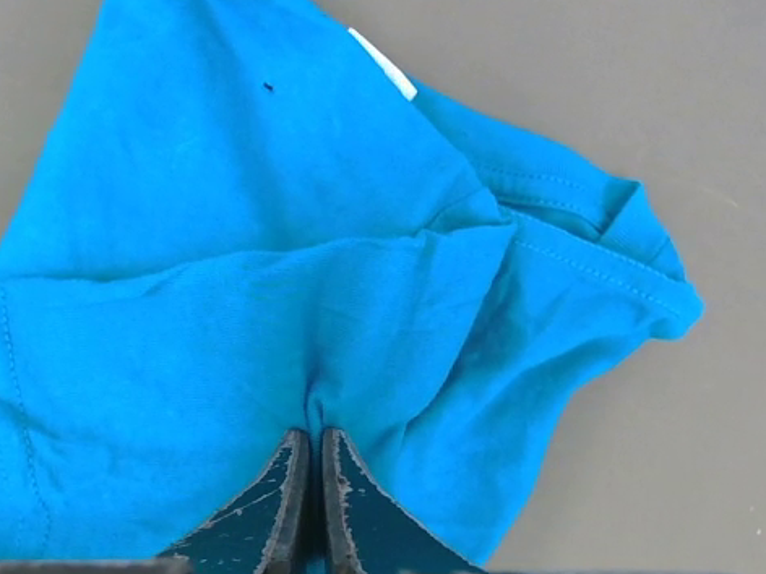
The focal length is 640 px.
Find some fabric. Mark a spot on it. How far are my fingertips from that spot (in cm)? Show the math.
Where the fingertips would meet: pixel (316, 443), depth: about 14.9 cm
Fabric: pixel (258, 245), depth: about 16.4 cm
Forward = object depth - fingertip depth = 16.4 - 14.9 = 1.5 cm
Right of the fingertips: about -1.5 cm
Down from the fingertips: about -4.9 cm
Straight-line distance = sqrt(forward^2 + right^2 + down^2) = sqrt(1.5^2 + (-1.5)^2 + (-4.9)^2) = 5.3 cm
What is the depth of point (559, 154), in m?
0.203
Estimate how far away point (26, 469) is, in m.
0.156
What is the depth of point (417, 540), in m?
0.084
